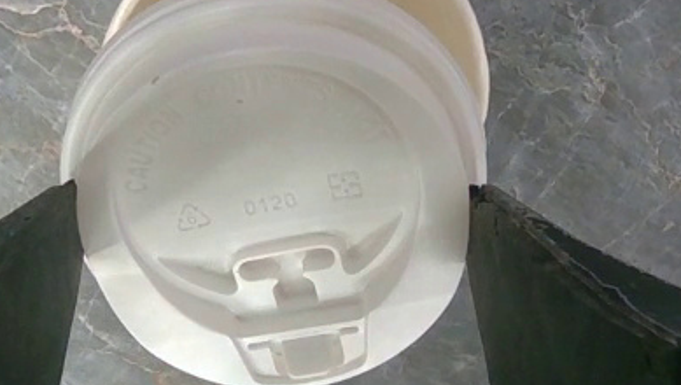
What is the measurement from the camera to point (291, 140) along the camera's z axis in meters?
0.140

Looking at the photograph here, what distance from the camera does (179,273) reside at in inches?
6.10

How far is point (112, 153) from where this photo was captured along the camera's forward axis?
13.8 cm

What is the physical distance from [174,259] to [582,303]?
86 mm

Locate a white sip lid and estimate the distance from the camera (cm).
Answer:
(270, 219), 14.9 cm

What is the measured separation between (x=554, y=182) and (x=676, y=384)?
10.03 inches

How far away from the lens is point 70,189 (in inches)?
5.38

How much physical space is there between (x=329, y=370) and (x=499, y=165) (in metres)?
0.169

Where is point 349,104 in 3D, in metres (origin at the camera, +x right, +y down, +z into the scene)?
(0.001, -0.016, 0.136)

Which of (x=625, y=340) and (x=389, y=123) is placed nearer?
(x=625, y=340)

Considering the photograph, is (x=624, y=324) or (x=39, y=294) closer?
(x=624, y=324)

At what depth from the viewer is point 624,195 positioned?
0.330 meters

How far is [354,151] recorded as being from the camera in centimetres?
14.2

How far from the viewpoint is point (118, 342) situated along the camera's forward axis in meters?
0.329

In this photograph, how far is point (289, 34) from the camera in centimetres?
13.0

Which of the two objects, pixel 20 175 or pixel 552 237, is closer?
pixel 552 237

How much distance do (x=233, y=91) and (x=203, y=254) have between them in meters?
0.037

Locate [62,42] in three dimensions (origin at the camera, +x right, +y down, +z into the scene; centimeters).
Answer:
(-9.9, -5.3, 25.9)
